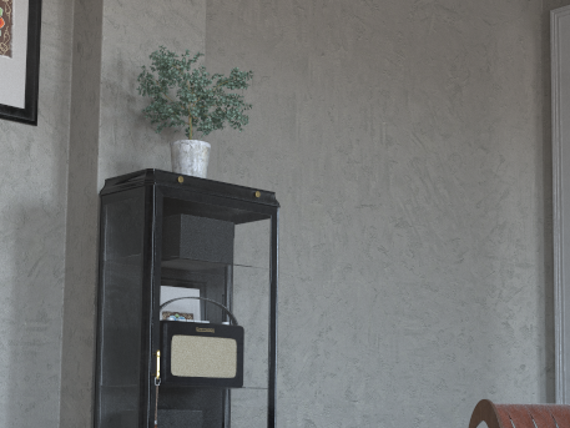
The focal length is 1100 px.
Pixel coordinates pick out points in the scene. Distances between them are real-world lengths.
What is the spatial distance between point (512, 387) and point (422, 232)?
1048 mm

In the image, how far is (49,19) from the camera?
4.18 m

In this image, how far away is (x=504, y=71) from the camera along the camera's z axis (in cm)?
608

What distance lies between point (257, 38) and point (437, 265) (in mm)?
1482

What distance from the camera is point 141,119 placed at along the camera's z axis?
416cm

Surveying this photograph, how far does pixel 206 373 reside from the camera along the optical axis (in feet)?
12.1

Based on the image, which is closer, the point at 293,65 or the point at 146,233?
the point at 146,233

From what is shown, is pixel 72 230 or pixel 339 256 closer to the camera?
pixel 72 230

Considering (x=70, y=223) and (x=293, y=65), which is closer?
(x=70, y=223)

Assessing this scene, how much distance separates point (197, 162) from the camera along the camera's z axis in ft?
12.7

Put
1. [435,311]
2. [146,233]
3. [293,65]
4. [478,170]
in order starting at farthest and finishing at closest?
[478,170], [435,311], [293,65], [146,233]

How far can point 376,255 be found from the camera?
5.21m

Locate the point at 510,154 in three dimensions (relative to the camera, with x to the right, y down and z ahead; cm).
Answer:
(124, -33, 603)

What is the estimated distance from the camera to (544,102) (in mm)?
6303

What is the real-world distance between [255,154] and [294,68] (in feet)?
1.60

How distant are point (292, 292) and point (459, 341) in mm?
1163

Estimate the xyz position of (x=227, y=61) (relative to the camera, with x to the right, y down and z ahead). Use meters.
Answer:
(-0.24, -0.64, 4.74)

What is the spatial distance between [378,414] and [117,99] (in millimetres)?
1968

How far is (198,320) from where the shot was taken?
3.68 metres

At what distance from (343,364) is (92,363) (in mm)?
1446

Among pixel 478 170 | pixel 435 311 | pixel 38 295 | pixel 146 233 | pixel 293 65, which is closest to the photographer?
pixel 146 233

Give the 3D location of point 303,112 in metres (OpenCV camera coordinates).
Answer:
(0.09, -0.45, 5.00)

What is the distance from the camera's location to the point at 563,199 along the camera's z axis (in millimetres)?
6082
